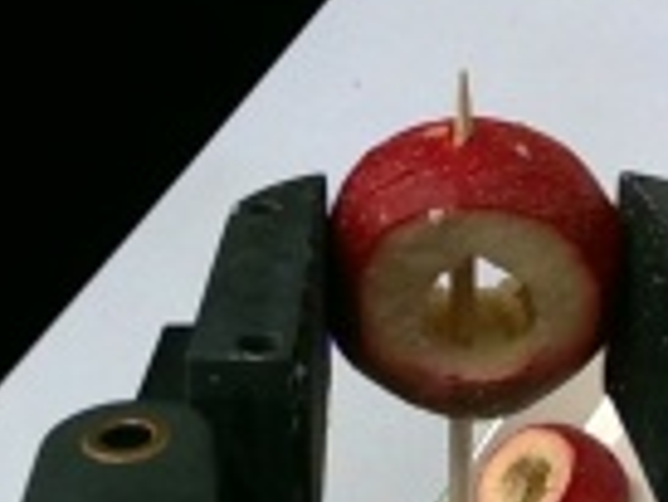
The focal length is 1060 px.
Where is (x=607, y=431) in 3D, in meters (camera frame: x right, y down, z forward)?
(0.062, 0.041, 0.241)

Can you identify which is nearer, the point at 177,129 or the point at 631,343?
the point at 631,343

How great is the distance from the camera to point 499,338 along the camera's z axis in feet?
0.314

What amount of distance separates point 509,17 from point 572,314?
1.106 ft

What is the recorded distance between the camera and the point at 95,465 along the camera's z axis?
0.068 m

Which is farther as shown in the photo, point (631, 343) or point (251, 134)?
point (251, 134)

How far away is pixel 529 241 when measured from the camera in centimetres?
9.0

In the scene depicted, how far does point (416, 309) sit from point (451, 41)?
0.357 m

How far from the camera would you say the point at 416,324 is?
0.095 meters

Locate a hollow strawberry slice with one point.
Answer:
[470, 270]

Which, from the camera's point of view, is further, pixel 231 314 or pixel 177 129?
pixel 177 129

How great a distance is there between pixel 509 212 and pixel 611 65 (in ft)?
0.882

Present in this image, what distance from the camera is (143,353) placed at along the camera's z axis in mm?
437

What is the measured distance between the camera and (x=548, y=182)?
0.091 m

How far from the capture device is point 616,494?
0.708ft

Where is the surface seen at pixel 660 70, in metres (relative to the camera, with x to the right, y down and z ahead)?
(0.101, -0.056, 0.320)

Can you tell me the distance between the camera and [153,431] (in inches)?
2.84
